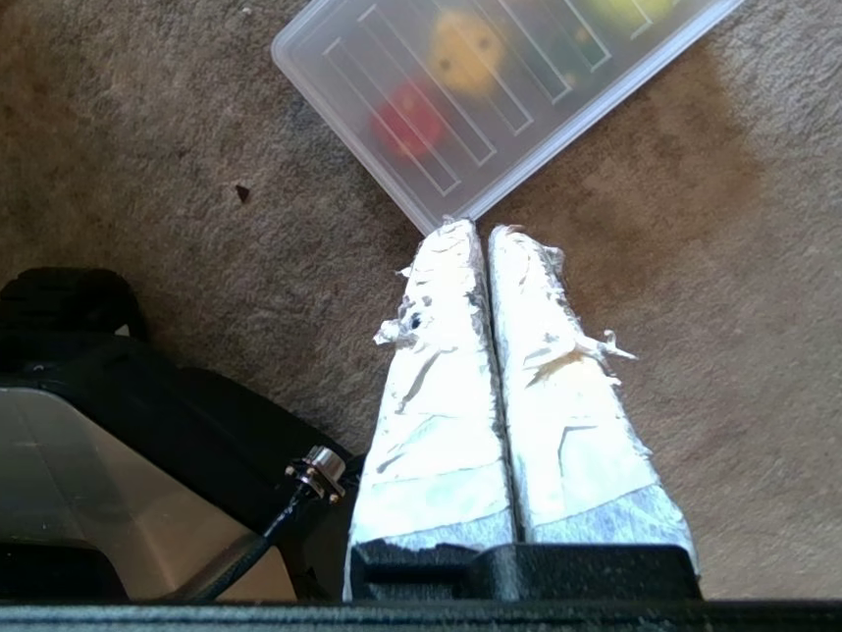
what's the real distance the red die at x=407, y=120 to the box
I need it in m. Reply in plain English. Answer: Measured point to point, the red die at x=407, y=120 and the box are 0.121 metres apart.
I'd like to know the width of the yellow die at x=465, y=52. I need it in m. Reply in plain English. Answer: Measured across, the yellow die at x=465, y=52 comes to 0.050 metres.
